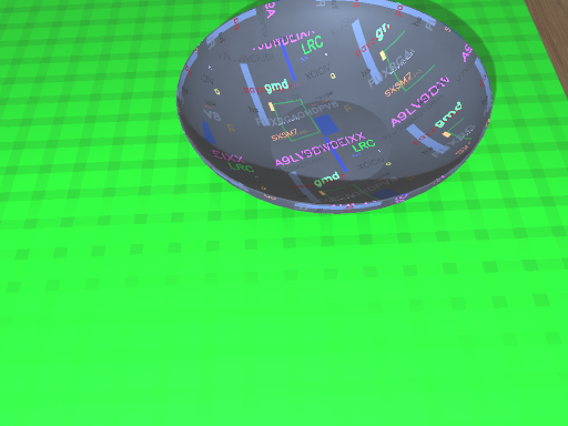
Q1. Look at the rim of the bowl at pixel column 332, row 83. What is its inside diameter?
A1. 8.4 inches

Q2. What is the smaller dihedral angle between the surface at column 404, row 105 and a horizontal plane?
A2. 32°

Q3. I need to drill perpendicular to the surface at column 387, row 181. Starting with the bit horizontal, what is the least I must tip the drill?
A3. 59°

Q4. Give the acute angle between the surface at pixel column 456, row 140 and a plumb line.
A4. 47°

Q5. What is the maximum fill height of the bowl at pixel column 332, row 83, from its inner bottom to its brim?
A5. 2.2 inches

